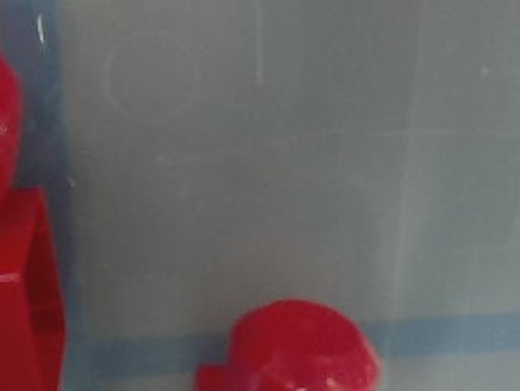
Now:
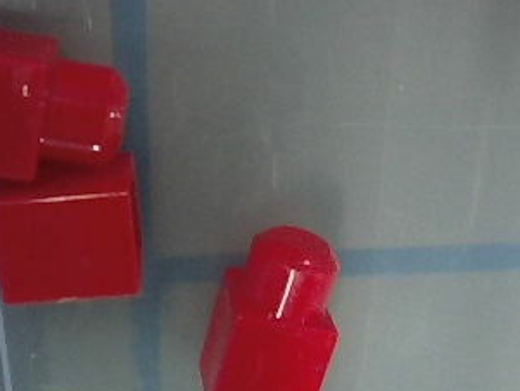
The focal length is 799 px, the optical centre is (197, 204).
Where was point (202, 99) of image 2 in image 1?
[157, 97]
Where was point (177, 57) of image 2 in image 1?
[112, 28]
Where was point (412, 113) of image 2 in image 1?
[493, 114]
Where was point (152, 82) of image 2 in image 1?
[73, 69]
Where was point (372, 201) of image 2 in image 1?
[426, 250]
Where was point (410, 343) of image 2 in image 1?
out of view
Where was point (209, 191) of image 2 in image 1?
[172, 241]
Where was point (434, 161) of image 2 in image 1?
out of view
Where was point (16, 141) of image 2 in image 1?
out of view
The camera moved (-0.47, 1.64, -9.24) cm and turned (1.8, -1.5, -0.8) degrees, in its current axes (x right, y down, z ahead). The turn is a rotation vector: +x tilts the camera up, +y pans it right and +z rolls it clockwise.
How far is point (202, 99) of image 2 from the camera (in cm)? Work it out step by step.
Match in image 1: (157, 97)
Lens distortion: small
Without the rotation = (157, 97) rotated by (-1.8, 1.5, 0.8) degrees = (179, 122)
Parallax in x = 179 − 202 = -23 px
Pixels from centre = 179 − 197 = -18 px
Depth = (focal length × move right − pixels from centre × move ahead) / parallax = (799 × (-0.47) − (-18) × (-9.24)) / (-23) = (-375.53 − 166.32) / (-23) = -541.85 / (-23) = 23.6 cm
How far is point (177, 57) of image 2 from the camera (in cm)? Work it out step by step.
Match in image 1: (112, 28)
Lens distortion: small
Without the rotation = (112, 28) rotated by (-1.8, 1.5, 0.8) degrees = (136, 54)
Parallax in x = 136 − 177 = -41 px
Pixels from centre = 136 − 197 = -61 px
Depth = (focal length × move right − pixels from centre × move ahead) / parallax = (799 × (-0.47) − (-61) × (-9.24)) / (-41) = (-375.53 − 563.64) / (-41) = -939.17 / (-41) = 22.9 cm
